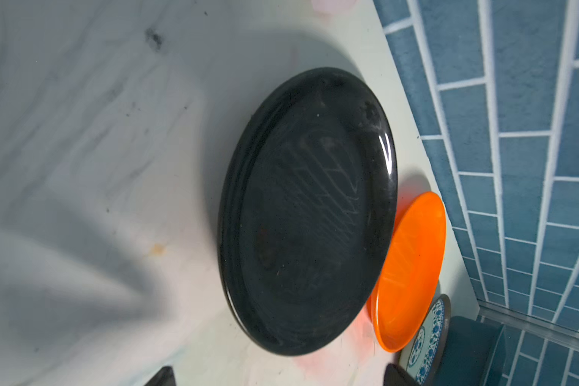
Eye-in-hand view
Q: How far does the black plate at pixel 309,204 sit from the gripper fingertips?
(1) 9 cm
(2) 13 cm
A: 1
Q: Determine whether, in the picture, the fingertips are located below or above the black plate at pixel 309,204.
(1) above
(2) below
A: 2
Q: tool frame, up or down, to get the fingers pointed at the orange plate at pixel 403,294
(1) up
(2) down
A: 2
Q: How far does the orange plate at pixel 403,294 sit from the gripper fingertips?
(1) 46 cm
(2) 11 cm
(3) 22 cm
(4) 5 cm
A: 3
